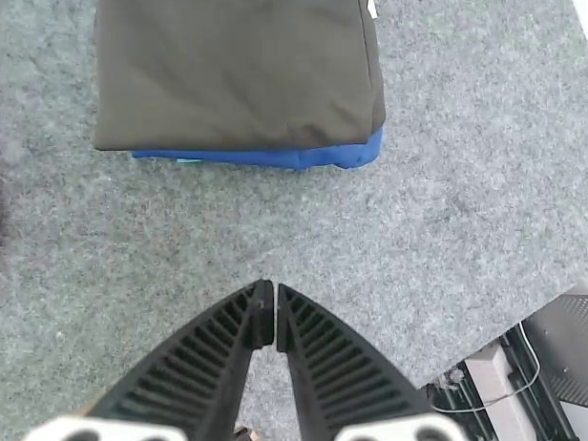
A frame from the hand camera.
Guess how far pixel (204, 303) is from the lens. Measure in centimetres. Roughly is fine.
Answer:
It's 26 centimetres away.
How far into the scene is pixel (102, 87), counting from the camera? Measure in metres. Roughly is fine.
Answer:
Around 0.22 metres.
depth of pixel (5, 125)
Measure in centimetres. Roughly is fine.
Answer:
Roughly 24 centimetres.
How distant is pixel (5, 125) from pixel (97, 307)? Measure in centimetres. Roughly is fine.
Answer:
Somewhere around 11 centimetres.
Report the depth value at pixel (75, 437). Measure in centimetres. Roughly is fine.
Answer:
7 centimetres.
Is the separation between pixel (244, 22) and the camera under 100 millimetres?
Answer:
no
